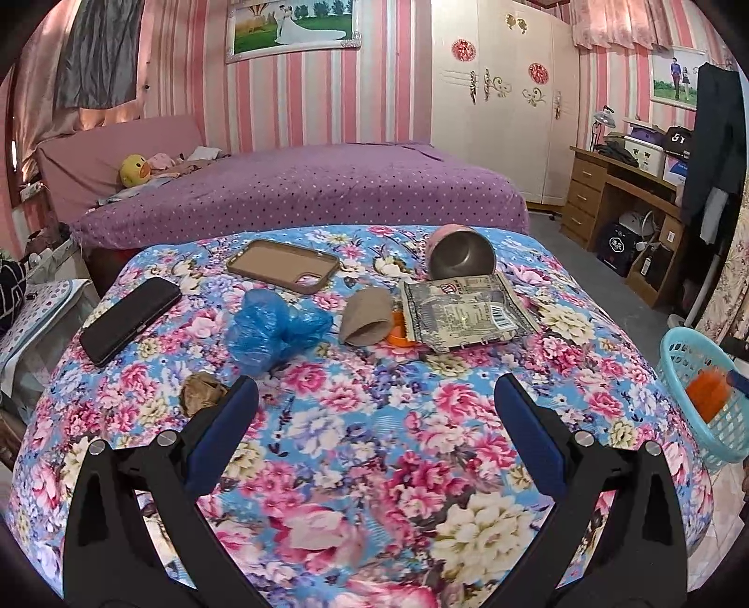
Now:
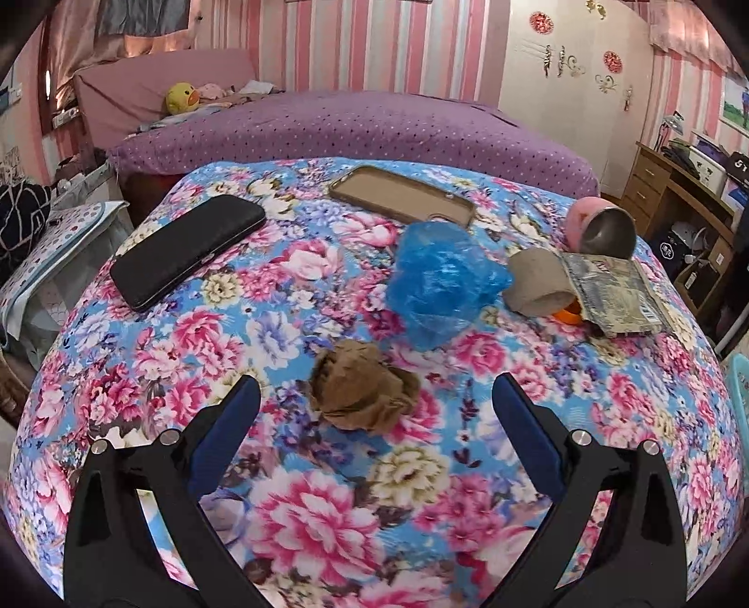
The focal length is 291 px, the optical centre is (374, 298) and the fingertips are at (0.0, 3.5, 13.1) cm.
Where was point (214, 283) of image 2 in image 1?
[145, 345]
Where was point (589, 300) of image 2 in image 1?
[422, 322]
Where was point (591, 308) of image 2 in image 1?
[422, 330]
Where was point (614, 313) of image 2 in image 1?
[449, 330]
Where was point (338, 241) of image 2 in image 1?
[225, 307]
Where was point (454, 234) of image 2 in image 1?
[261, 296]
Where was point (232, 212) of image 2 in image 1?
[157, 292]
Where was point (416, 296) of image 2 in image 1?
[235, 342]
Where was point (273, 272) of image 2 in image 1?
[180, 334]
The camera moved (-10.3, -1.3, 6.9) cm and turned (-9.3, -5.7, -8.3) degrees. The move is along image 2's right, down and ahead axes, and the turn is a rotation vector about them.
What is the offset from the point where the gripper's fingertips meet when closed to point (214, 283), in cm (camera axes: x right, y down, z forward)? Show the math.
Same point in image 1: (145, 345)
Lens distortion: too large to triangulate
Depth ≈ 19.3 cm
Right of the camera ≈ -11.9 cm
Down from the camera ≈ -1.1 cm
From the fingertips = (right, down, depth) - fingertips = (-11.9, -1.1, 19.3) - (0.0, 3.5, 13.1) = (-11.9, -4.6, 6.2) cm
Between the fingers? no
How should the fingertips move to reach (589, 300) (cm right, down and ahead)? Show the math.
Same point in image 1: (422, 322)
Lens distortion: too large to triangulate
Depth ≈ 18.3 cm
Right of the camera ≈ 17.0 cm
Down from the camera ≈ 0.2 cm
From the fingertips = (right, down, depth) - fingertips = (17.0, 0.2, 18.3) - (0.0, 3.5, 13.1) = (17.0, -3.3, 5.2) cm
Between the fingers? no
